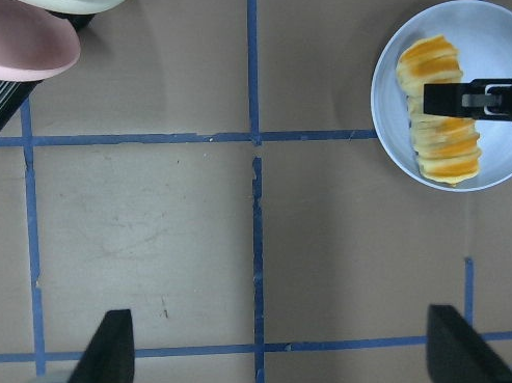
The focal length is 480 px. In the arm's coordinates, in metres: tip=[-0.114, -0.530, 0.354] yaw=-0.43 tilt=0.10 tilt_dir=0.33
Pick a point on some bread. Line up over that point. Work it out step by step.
Bread: at (445, 141)
Where the gripper would land: (229, 184)
Gap right in the picture ~ 0.216 m
Gap up in the picture ~ 0.043 m
Picture right, in the arm's axes = (cos(yaw), sin(yaw)) = (cos(-0.43), sin(-0.43)) = (0.909, -0.417)
Picture up, in the arm's axes = (-sin(yaw), cos(yaw)) = (0.417, 0.909)
Move = gap right * picture right + gap up * picture up = 0.216 * (0.909, -0.417) + 0.043 * (0.417, 0.909) = (0.214, -0.051) m
Target = tip + move = (-0.114, -0.530) + (0.214, -0.051) = (0.100, -0.581) m
Length of the move = sqrt(0.214**2 + (-0.051)**2) = 0.220 m
Already lined up (within 0.02 m)? 0.220 >= 0.02, so no
